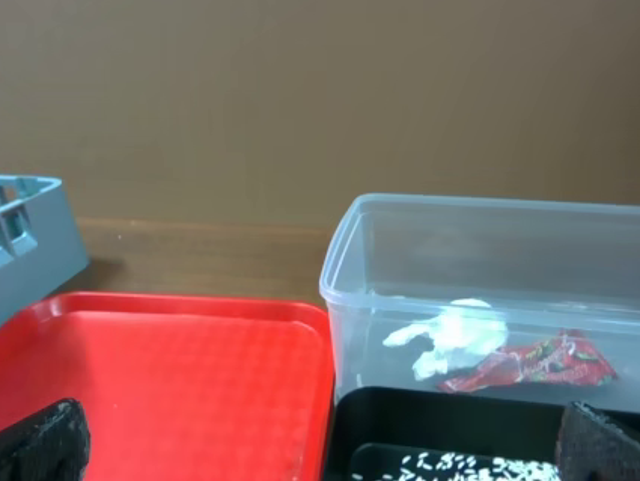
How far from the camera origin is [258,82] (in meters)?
0.581

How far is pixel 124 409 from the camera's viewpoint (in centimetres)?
35.3

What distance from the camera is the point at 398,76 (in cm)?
54.9

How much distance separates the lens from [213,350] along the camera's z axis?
0.411 meters

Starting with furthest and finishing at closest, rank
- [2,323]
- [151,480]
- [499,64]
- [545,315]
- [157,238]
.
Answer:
[157,238] > [499,64] > [2,323] > [151,480] > [545,315]

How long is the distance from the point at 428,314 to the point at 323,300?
20.7cm

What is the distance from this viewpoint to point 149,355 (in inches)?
16.04

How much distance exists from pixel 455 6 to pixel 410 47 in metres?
0.060

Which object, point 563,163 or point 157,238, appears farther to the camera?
point 157,238

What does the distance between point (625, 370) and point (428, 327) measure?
0.111 metres

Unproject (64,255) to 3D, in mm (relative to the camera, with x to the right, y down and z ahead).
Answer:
(-275, 16, 524)

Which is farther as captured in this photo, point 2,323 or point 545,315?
point 2,323

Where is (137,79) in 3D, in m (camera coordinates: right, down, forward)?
(-0.226, -0.200, 0.607)

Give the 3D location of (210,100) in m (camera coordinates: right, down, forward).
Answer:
(-0.134, -0.172, 0.601)

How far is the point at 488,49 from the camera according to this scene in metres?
0.520

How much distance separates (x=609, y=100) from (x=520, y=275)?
23.0 centimetres

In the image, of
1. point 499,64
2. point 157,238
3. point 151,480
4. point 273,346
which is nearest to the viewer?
point 151,480

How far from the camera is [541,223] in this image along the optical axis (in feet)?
1.368

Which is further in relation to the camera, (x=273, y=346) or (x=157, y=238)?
(x=157, y=238)

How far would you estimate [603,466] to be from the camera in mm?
79

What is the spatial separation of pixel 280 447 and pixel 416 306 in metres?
0.131

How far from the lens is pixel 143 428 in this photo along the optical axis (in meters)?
0.336

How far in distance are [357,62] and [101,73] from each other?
322 millimetres
